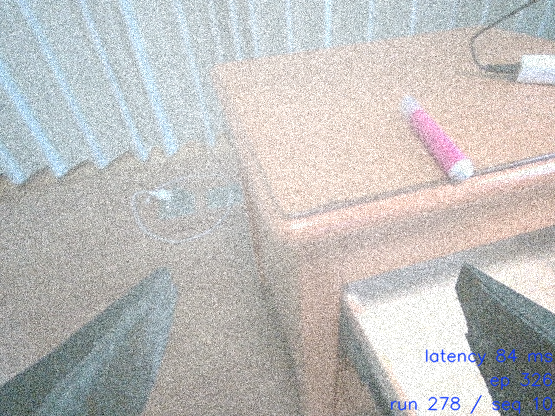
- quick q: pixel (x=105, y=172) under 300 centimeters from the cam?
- yes
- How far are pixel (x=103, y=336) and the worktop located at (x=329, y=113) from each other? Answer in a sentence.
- It comes to 33.8 centimeters.
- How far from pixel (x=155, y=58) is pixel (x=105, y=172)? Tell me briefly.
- About 50.1 centimeters apart.
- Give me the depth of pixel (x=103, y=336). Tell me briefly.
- 6.9 centimeters or so.
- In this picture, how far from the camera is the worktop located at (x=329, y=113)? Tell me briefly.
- Roughly 36.7 centimeters from the viewpoint.
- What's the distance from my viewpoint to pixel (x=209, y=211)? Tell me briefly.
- About 113.0 centimeters from the camera.
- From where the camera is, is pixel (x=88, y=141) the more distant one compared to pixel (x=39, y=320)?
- yes
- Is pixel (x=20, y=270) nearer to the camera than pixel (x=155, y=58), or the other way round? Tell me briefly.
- pixel (x=20, y=270)
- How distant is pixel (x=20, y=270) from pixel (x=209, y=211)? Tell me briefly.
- Estimated: 55.6 centimeters.
